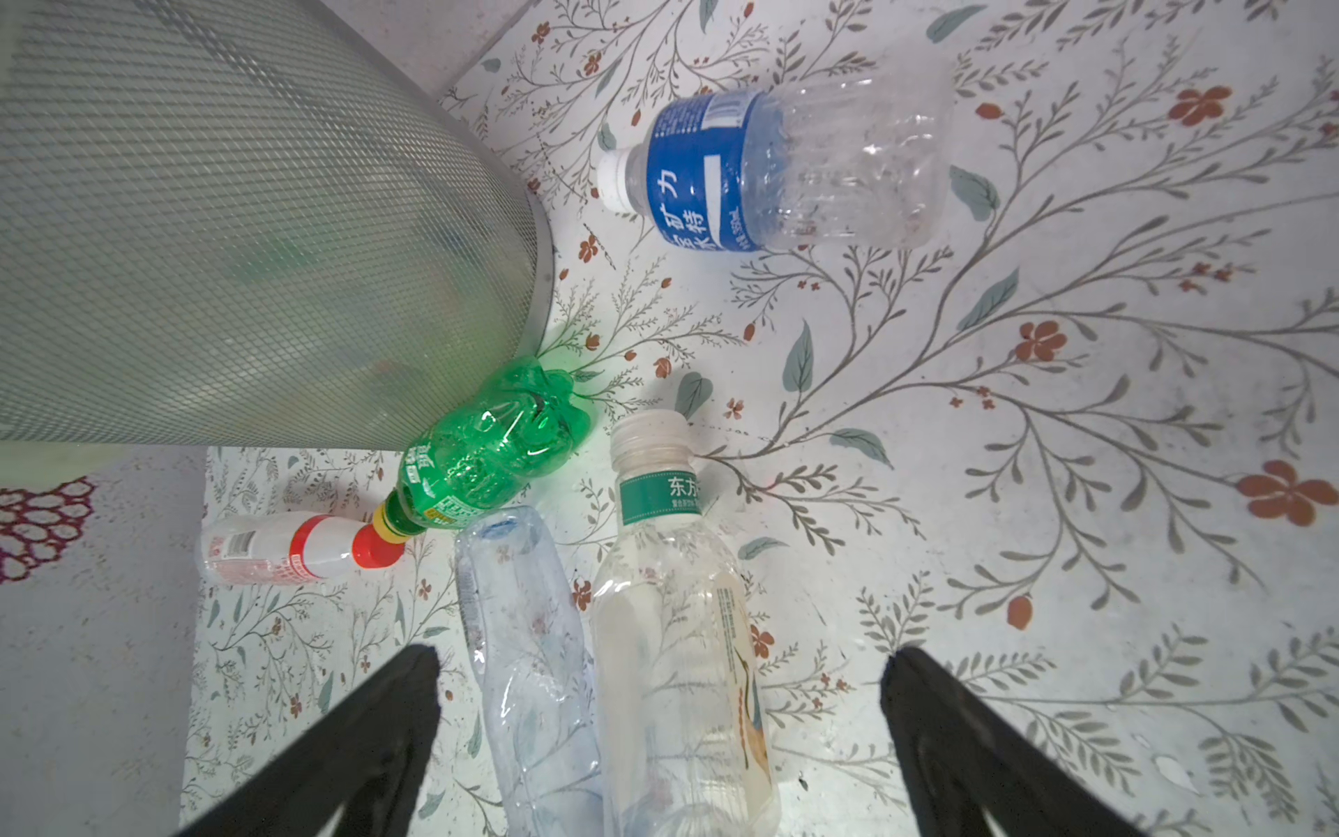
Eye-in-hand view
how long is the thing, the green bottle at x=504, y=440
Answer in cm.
16.1
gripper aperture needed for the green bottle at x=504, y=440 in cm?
5.8
